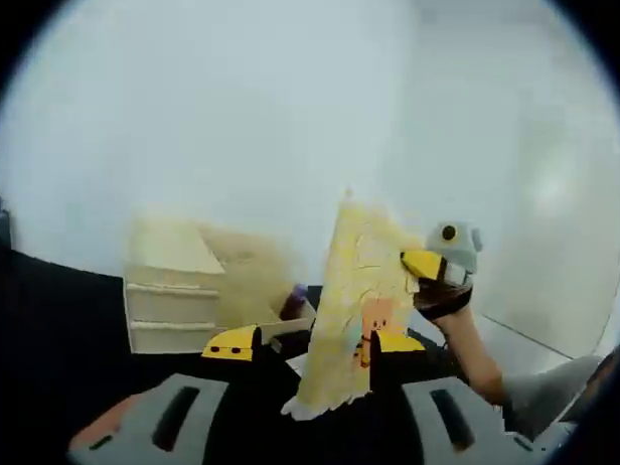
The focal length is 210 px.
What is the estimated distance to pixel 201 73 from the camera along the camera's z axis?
0.295 meters

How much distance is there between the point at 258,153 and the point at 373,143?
42.9cm

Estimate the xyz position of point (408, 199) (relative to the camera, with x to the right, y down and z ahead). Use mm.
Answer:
(317, -106, 635)

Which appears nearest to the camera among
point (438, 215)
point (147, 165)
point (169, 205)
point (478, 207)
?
point (147, 165)

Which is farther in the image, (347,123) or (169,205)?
(347,123)

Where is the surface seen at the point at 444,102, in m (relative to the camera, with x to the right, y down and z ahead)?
(0.458, -0.448, 0.520)

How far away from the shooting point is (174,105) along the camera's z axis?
29.0cm

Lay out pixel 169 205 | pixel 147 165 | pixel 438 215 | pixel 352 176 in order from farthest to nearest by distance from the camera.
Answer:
pixel 352 176, pixel 438 215, pixel 169 205, pixel 147 165

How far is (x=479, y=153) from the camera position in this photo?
455mm

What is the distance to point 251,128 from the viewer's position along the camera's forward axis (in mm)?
410

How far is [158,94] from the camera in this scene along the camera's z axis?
0.848 feet

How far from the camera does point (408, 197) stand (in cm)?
63.5

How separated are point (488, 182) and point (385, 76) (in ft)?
1.704

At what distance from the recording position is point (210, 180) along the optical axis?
15.56 inches

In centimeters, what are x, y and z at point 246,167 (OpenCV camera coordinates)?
(-13.9, -14.1, 43.5)

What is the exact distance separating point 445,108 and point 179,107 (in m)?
0.761

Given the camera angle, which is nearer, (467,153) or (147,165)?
(147,165)

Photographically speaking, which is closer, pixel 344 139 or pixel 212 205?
pixel 212 205

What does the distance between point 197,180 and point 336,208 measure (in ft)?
1.371

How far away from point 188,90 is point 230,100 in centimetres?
9.6

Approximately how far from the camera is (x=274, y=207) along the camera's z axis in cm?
51.7

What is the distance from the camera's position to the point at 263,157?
454 mm

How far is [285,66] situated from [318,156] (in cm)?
26.0
